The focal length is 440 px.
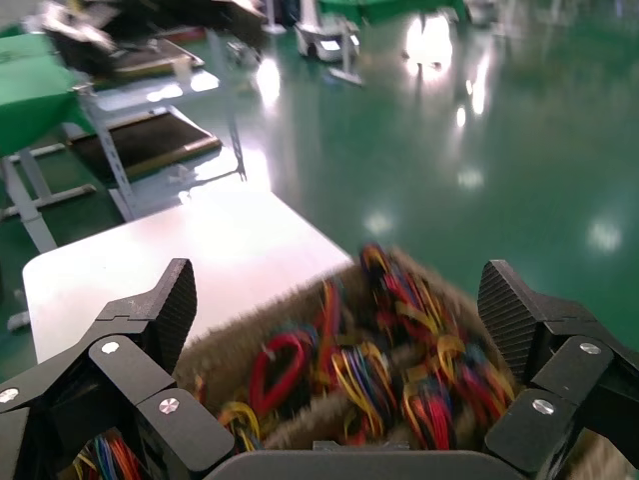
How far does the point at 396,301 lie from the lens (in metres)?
0.376

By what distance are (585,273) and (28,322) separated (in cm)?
209.3

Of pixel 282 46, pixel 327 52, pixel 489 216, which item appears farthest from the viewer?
pixel 282 46

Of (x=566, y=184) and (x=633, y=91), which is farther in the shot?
(x=633, y=91)

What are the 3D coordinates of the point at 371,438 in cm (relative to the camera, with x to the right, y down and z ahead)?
(4.1, 15.5, 33.8)

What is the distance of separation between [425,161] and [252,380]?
7.384 feet

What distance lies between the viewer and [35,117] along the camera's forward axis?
1167 millimetres

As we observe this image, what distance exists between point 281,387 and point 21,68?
150.3 cm

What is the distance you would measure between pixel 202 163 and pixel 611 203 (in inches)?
72.81

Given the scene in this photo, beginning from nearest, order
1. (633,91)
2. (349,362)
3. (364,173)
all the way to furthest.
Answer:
1. (349,362)
2. (364,173)
3. (633,91)

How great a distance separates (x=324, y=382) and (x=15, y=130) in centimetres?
122.2

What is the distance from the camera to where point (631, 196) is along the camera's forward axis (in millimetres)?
2053

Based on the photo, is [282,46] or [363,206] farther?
[282,46]

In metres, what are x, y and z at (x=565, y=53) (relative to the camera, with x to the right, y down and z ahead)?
(2.018, -1.529, 3.615)

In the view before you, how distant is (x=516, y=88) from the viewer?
3.157 meters

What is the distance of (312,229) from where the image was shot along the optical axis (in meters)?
0.926

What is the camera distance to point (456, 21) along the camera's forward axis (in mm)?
4717

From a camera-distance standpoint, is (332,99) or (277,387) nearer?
(277,387)

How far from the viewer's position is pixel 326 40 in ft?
12.567

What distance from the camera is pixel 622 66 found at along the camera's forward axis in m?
3.297

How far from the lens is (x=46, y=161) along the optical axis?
254.8 cm

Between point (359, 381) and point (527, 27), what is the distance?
195.07 inches

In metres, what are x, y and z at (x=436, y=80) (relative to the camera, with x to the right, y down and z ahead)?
(0.911, -1.240, 3.419)
